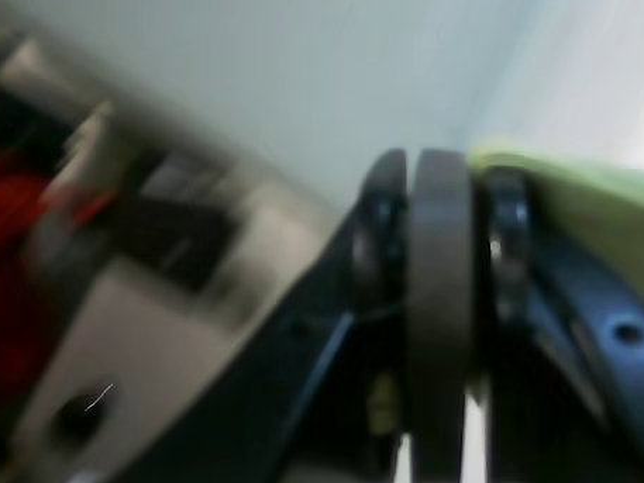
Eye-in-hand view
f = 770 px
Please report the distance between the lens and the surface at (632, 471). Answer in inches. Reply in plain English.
The camera is separated from the surface at (632, 471) by 2.5 inches.

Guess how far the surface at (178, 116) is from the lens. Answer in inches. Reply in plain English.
From the lens, the surface at (178, 116) is about 21.3 inches away.

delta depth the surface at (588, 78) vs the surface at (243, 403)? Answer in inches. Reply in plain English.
The depth gap between the surface at (243, 403) and the farther surface at (588, 78) is 19.0 inches.

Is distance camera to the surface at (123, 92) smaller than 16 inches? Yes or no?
no

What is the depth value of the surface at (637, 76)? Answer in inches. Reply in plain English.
In camera coordinates, the surface at (637, 76) has a depth of 20.3 inches.

